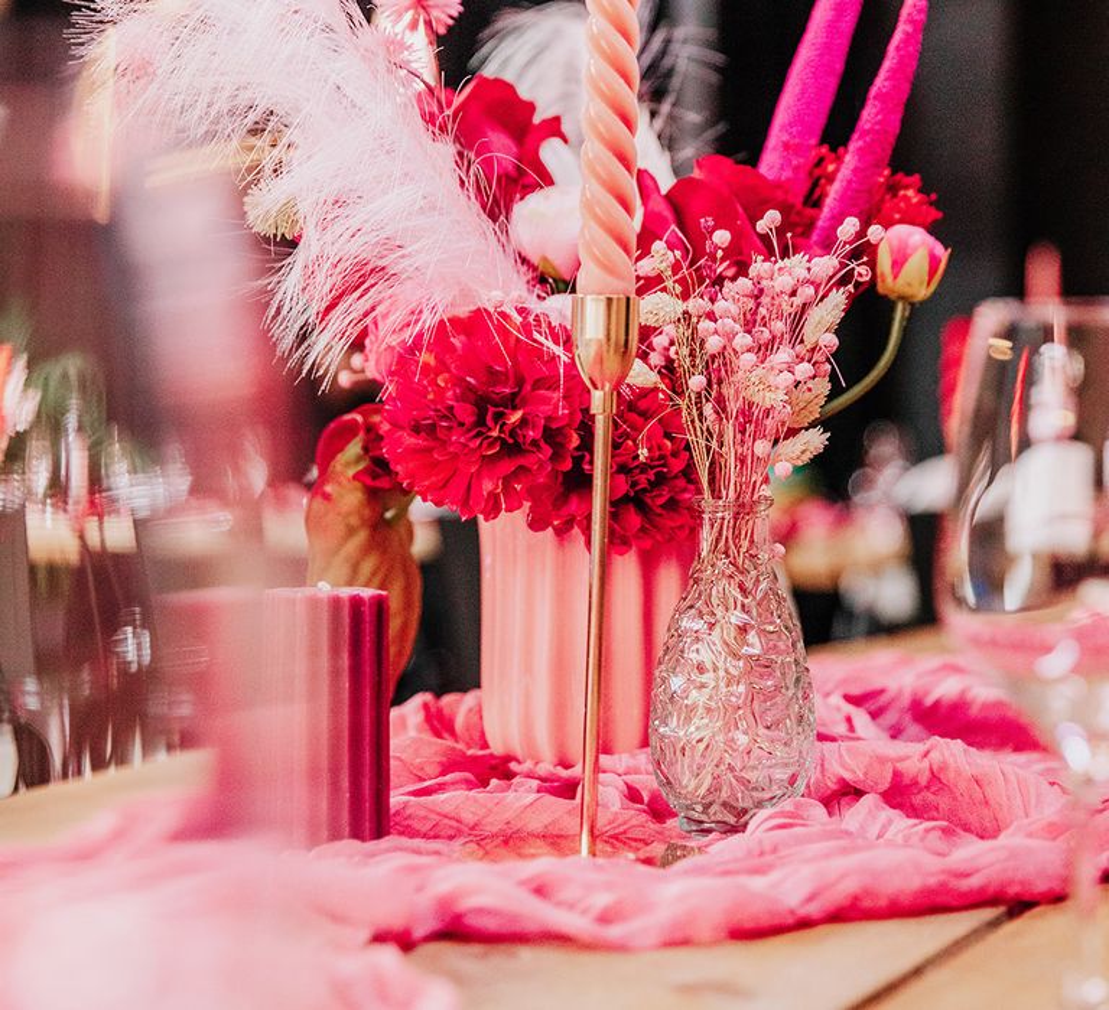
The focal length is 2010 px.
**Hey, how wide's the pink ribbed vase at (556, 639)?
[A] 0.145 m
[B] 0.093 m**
B

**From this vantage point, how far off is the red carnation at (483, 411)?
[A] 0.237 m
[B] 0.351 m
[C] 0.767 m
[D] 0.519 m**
C

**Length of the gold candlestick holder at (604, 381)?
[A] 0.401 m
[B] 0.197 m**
B

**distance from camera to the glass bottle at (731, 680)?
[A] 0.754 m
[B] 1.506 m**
A

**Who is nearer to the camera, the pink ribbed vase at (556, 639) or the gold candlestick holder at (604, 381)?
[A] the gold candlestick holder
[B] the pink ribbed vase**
A

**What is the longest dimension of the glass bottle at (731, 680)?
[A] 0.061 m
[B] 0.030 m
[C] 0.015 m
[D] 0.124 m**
D

